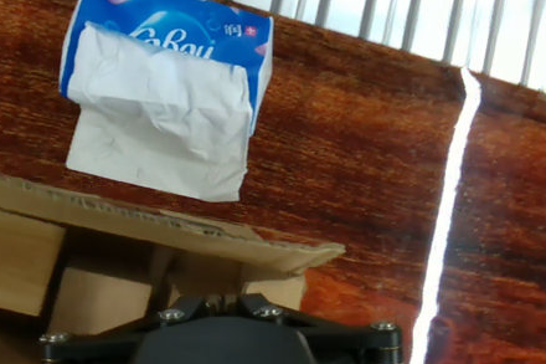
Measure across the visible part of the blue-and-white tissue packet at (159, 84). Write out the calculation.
Real size: about 14.3 cm
Endpoints: (62, 60), (258, 110)
Size in the image = sqrt((258 - 62)^2 + (110 - 60)^2) = 202 px
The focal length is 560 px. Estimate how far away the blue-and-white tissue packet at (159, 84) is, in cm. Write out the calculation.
Distance from the camera = focal length * real size / size in the image = 560 * 14.3 / 202 = 39.6 cm
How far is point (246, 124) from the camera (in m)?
0.409
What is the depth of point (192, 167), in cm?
44.7
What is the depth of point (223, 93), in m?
0.403
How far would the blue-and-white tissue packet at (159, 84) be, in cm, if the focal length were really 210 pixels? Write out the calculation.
Distance from the camera = focal length * real size / size in the image = 210 * 14.3 / 202 = 14.9 cm
